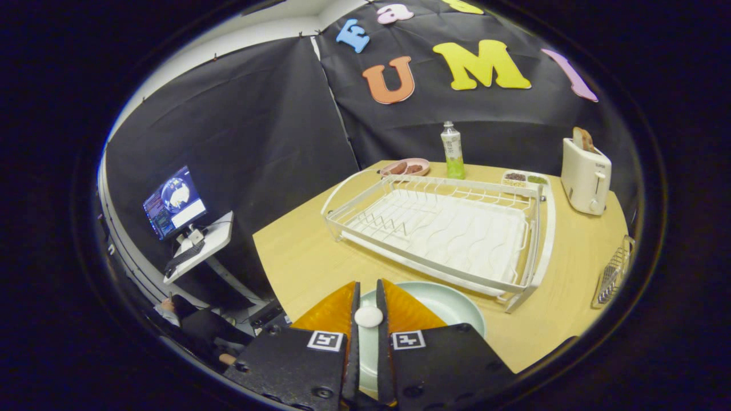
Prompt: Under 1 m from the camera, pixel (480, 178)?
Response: Yep

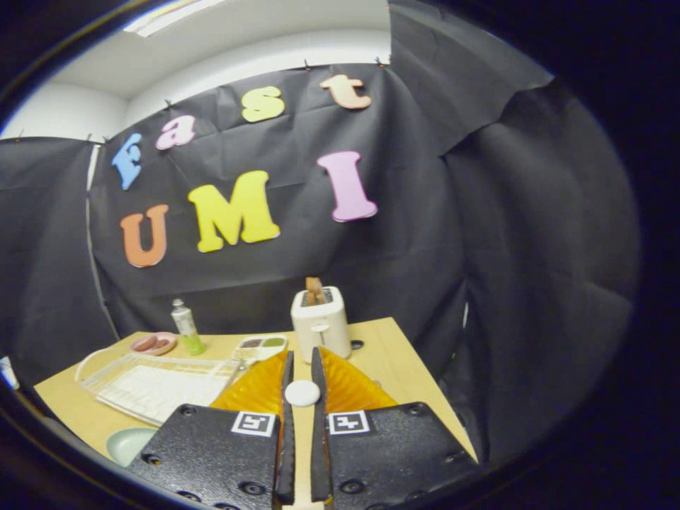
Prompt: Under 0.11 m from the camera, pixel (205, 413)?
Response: Yep

